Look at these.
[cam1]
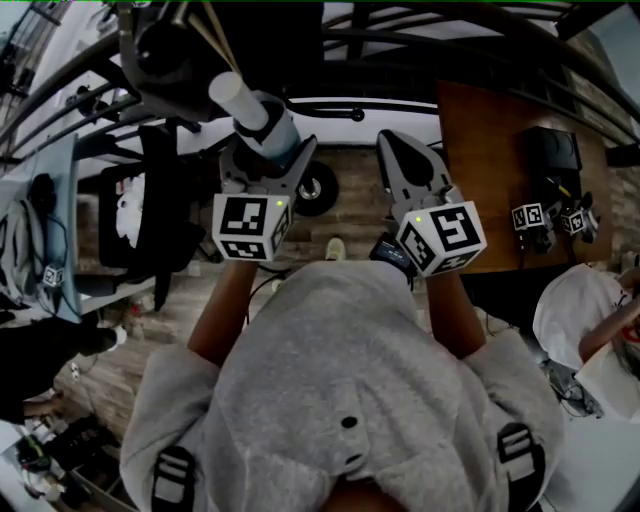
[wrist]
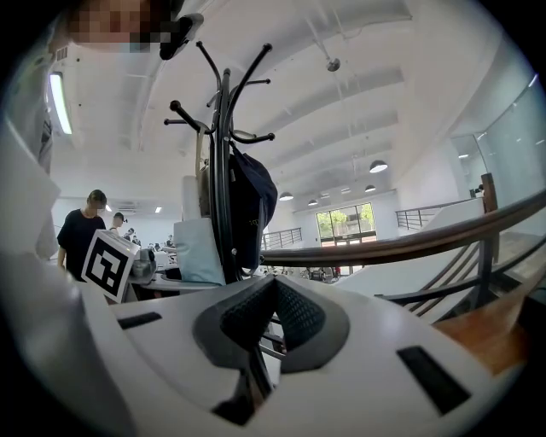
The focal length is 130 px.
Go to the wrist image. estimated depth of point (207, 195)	0.3 m
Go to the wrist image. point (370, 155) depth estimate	3.8 m
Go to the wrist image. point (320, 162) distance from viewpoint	4.5 m
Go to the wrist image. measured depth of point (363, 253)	0.4 m
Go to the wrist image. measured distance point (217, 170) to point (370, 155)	5.5 m
